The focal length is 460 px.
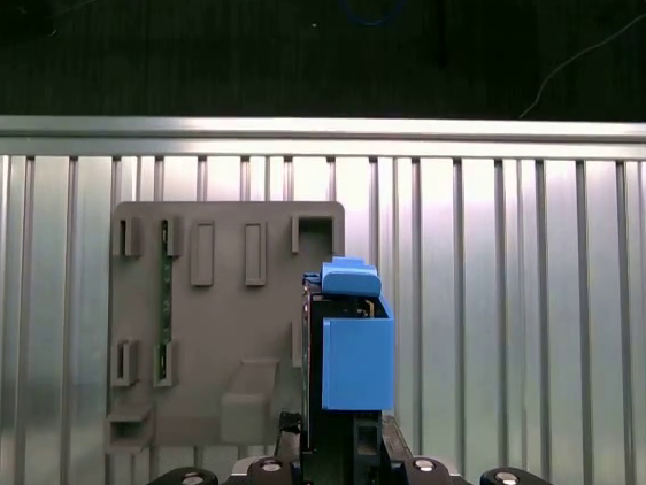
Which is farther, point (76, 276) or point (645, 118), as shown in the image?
point (645, 118)

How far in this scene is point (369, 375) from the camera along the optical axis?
0.394 ft

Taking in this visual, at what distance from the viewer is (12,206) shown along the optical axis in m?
0.400

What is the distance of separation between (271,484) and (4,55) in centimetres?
147.0

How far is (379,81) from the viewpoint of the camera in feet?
4.034

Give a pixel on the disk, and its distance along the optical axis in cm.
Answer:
[356, 363], 12.0 cm

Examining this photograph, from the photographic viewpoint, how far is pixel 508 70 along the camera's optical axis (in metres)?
1.259

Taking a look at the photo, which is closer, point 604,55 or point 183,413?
point 183,413

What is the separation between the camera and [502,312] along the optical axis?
1.399 feet

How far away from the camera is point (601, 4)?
1.295 m

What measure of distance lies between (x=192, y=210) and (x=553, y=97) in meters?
1.206

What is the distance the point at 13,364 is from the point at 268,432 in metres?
0.275

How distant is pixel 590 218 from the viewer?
1.428 feet

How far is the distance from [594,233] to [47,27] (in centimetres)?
136.9

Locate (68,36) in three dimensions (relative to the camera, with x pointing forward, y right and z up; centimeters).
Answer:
(118.4, -68.2, 55.3)

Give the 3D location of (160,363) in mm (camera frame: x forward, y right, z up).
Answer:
(375, -136, -101)

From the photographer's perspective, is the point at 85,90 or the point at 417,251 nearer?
the point at 417,251

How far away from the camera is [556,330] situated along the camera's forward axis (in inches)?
16.87
